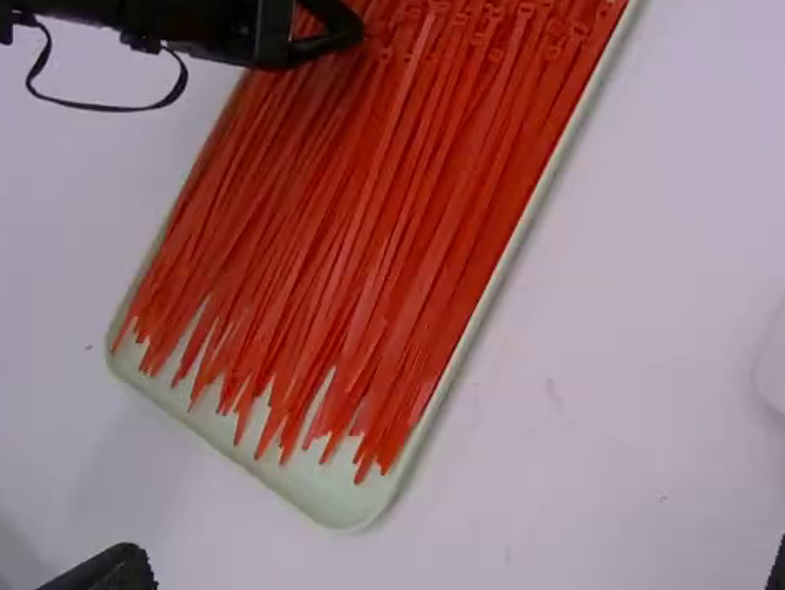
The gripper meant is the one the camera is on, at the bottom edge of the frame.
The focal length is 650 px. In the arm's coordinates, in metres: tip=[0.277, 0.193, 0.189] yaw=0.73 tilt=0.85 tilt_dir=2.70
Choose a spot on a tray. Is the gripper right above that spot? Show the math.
Tray: pixel (341, 502)
Spot straight below the gripper: (665, 554)
Offset right in the image ~ -0.170 m
Offset up in the image ~ 0.027 m
Image right, in the arm's axes = (cos(yaw), sin(yaw)) = (cos(0.73), sin(0.73)) = (0.745, 0.667)
Image up, in the arm's axes = (-sin(yaw), cos(yaw)) = (-0.667, 0.745)
Move = offset right * image right + offset up * image up = -0.170 * (0.745, 0.667) + 0.027 * (-0.667, 0.745) = (-0.145, -0.093) m
Target = tip + move = (0.277, 0.193) + (-0.145, -0.093) = (0.132, 0.100) m
Distance to move = sqrt((-0.145)**2 + (-0.093)**2) = 0.172 m
Lined up (within 0.02 m)? 0.172 >= 0.02, so no
